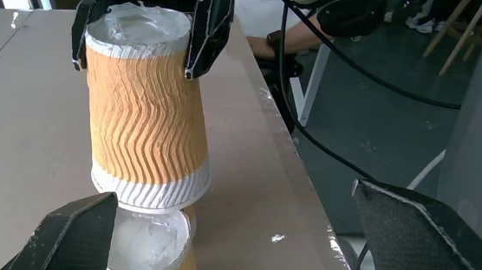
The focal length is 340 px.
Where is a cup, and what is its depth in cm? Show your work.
Position in the image: (147, 119)
Edge pixels: (143, 7), (152, 212)
Apparent size = sqrt((152 - 143)**2 + (212 - 7)**2) = 205 px
Actual size ~ 10.5 cm
Depth = focal length * actual size / apparent size = 340 * 10.5 / 205 = 17.4 cm
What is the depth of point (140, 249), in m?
0.173
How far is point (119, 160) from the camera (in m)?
0.171
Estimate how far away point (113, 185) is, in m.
0.179
